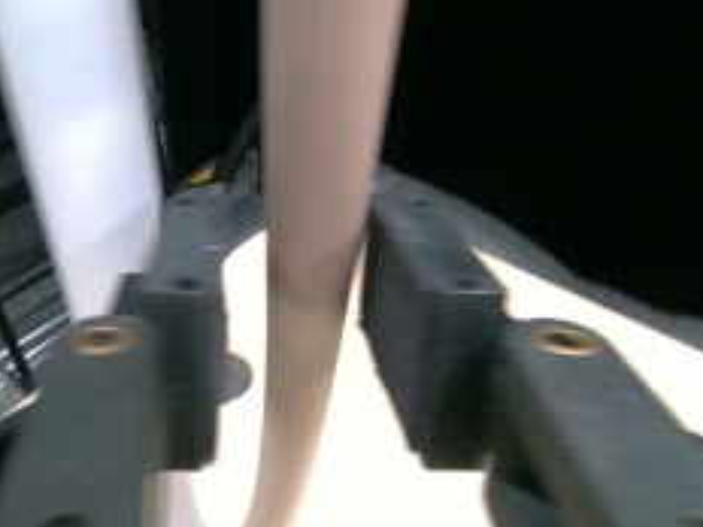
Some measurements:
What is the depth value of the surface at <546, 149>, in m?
1.390 m.
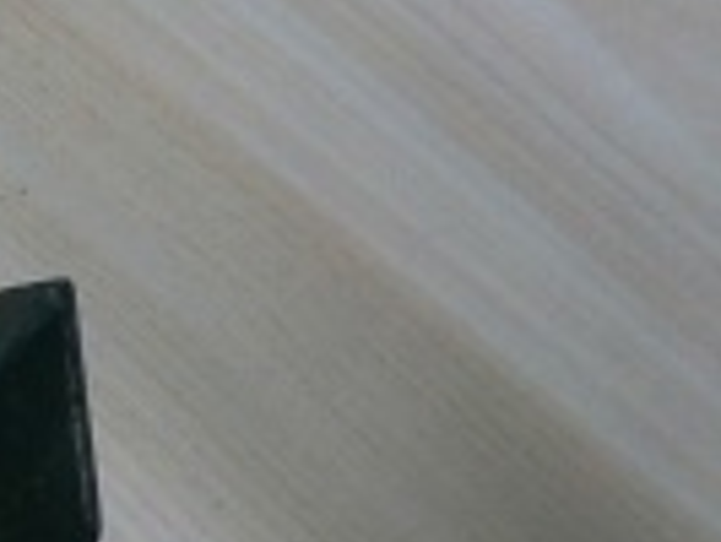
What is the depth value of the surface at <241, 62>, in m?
0.182 m.
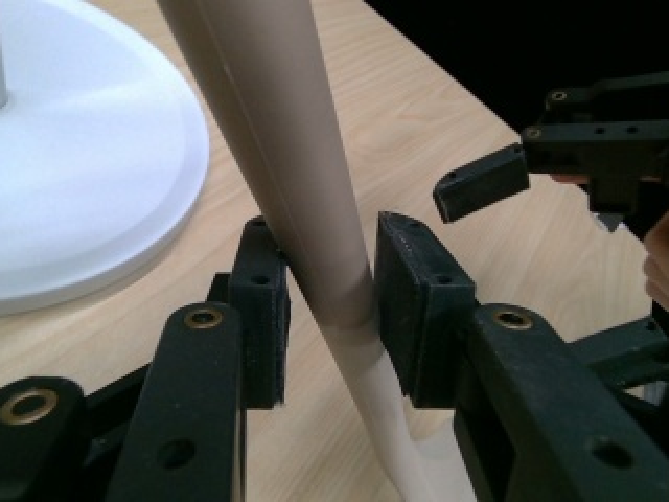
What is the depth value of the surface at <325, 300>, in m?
0.096 m.
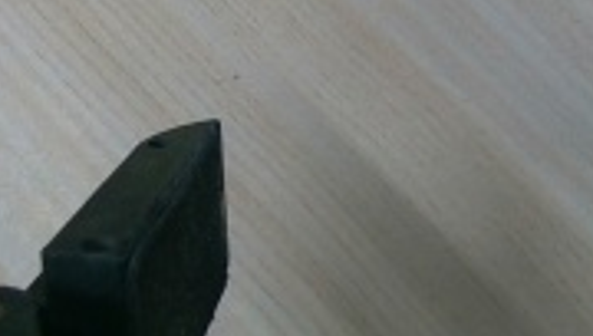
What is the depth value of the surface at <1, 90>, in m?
0.141 m.
